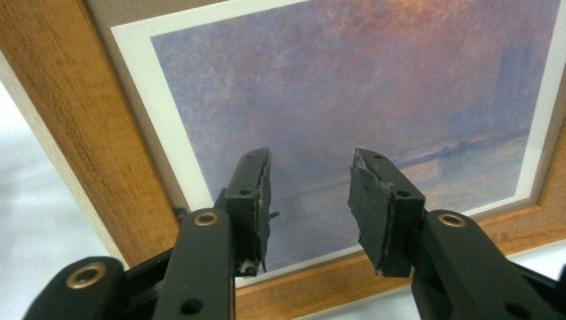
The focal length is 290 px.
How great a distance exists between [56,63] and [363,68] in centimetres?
8.7

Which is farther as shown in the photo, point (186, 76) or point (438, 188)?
point (438, 188)

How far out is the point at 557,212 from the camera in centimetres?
16.8

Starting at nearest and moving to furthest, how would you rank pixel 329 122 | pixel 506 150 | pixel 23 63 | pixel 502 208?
pixel 23 63, pixel 329 122, pixel 506 150, pixel 502 208

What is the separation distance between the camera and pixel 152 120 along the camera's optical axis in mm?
89

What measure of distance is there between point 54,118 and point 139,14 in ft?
0.122

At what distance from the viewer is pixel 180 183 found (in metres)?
0.100

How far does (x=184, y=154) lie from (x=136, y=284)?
4.4 cm

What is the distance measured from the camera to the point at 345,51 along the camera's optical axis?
90 mm

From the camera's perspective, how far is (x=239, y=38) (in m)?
0.083

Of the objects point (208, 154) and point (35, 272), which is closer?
point (208, 154)

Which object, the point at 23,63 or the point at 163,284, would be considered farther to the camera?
the point at 23,63

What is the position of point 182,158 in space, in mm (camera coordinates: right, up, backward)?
(-33, 1, -96)

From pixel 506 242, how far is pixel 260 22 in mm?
188

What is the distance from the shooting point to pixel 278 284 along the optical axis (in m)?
0.144

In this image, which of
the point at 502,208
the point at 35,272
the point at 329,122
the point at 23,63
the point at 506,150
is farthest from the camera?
the point at 35,272

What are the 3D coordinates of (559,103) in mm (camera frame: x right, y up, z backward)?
(133, 27, -138)

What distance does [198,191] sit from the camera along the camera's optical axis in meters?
0.105

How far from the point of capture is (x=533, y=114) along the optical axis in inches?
5.14

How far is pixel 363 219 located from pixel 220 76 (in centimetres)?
6.2

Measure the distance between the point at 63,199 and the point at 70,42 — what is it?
0.704 feet

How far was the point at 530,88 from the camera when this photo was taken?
127 millimetres

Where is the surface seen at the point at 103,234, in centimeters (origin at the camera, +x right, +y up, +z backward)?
(-5.9, -2.5, -9.5)
